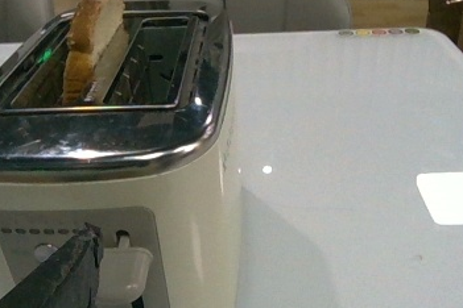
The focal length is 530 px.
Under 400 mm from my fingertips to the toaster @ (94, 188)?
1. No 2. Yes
2
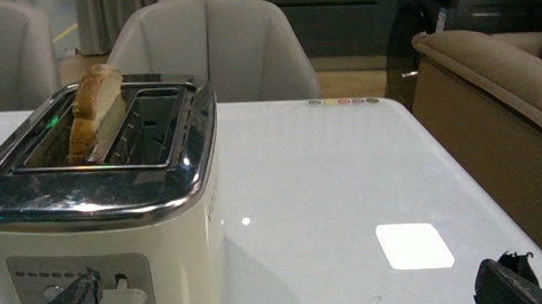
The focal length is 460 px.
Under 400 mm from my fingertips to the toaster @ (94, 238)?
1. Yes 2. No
1
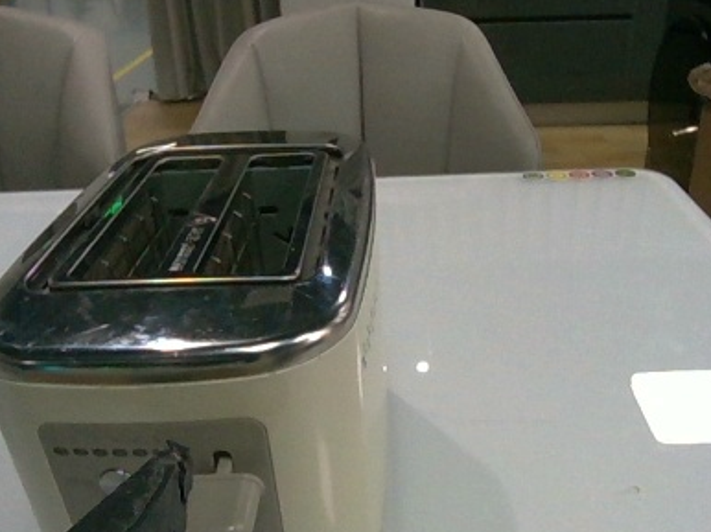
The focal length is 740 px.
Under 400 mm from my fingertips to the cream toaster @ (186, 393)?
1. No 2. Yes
2
